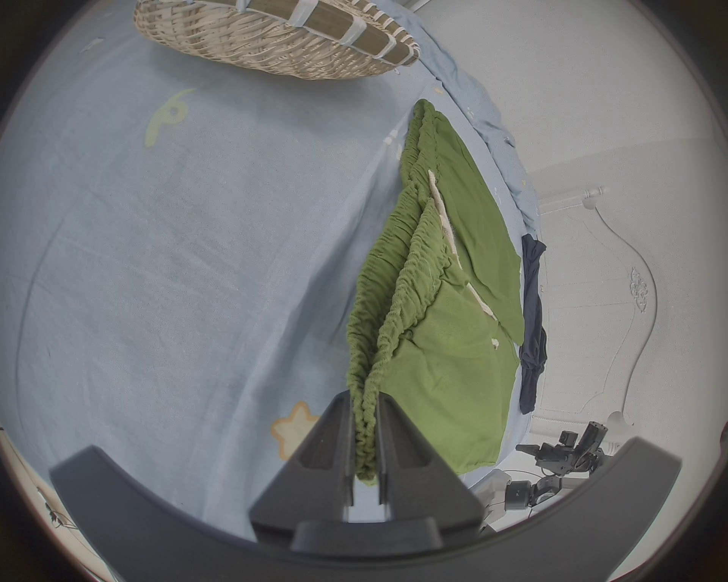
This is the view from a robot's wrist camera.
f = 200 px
Operator: At what distance from the camera does the surface at 400,257 appear, in cm? Reply in plain English.
Robot: That's 12.7cm.
Operator: At what distance from the camera does the surface at 270,226 appear, in cm? Reply in plain English.
Robot: That's 10.0cm.
Operator: At what distance from the camera does the surface at 195,357 appear, in cm? Reply in plain English.
Robot: That's 7.2cm.
Operator: At what distance from the camera does the surface at 456,420 appear, in cm? Reply in plain English.
Robot: That's 16.0cm.
